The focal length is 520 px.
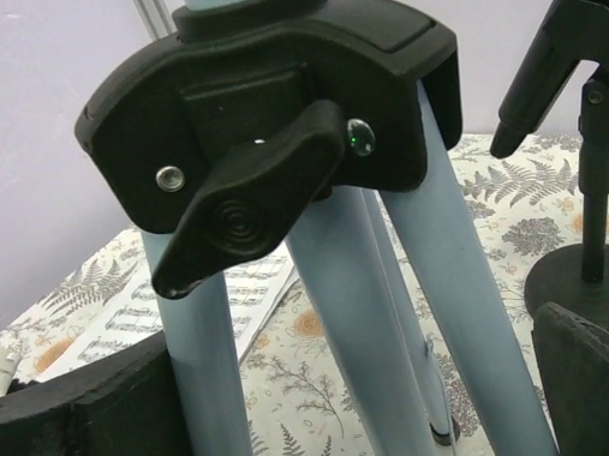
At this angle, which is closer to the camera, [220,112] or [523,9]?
[220,112]

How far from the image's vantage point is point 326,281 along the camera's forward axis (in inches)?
4.17

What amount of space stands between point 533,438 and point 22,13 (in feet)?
2.541

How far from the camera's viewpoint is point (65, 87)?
747 mm

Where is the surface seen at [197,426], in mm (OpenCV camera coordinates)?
(-22, 41, 109)

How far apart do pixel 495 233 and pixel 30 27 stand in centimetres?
61.6

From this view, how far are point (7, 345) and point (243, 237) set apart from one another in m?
0.630

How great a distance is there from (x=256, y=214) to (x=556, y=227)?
1.567ft

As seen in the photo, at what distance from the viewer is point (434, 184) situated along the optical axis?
0.091 meters

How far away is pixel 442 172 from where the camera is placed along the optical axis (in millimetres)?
92

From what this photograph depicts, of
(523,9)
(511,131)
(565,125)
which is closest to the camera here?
(511,131)

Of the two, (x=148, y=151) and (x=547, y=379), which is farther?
(x=547, y=379)

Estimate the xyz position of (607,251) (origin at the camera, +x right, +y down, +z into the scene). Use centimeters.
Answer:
(26.1, 1.9, 41.4)

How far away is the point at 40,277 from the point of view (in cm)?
73.3

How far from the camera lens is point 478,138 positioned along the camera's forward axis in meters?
0.674

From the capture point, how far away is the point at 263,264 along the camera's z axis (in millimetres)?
585

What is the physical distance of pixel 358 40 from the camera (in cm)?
8.5

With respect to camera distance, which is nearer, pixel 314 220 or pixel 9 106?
pixel 314 220

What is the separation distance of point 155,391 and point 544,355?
0.097 meters

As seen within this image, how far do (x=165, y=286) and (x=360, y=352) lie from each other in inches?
1.68

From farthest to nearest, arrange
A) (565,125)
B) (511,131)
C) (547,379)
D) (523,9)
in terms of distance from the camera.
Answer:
(565,125)
(523,9)
(511,131)
(547,379)

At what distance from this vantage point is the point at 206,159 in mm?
96

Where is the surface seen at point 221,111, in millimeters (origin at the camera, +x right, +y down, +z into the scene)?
(-13, -20, 92)
